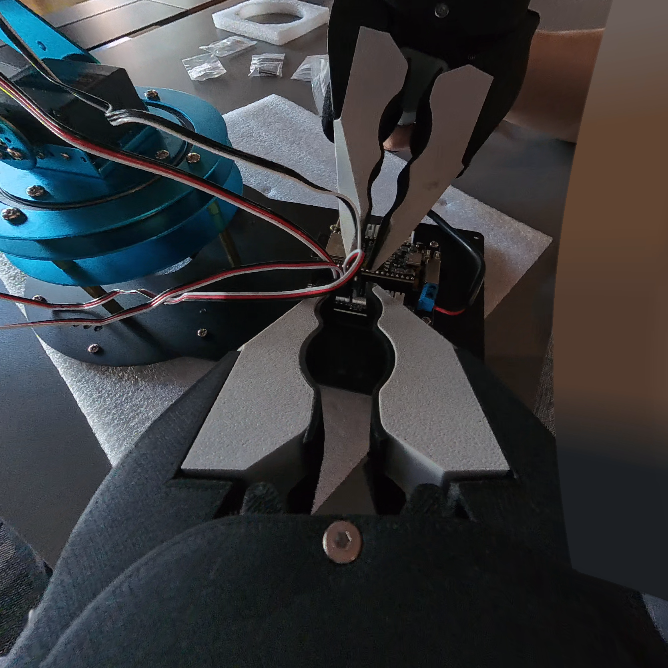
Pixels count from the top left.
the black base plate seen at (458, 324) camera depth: 17.7 centimeters.
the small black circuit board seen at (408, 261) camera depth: 16.2 centimeters.
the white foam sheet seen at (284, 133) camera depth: 29.5 centimeters.
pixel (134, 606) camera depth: 4.8 centimeters.
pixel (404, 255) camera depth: 16.8 centimeters.
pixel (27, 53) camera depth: 12.2 centimeters.
